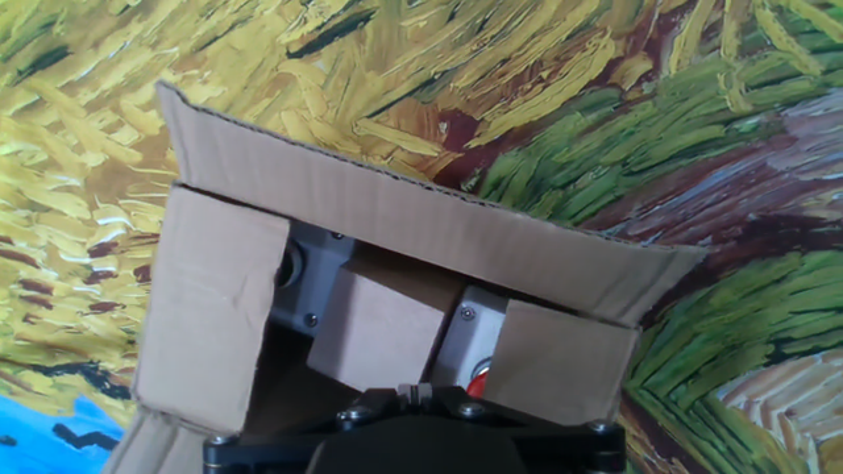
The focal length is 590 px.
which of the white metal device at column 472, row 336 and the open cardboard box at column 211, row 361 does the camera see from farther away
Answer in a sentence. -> That would be the white metal device.
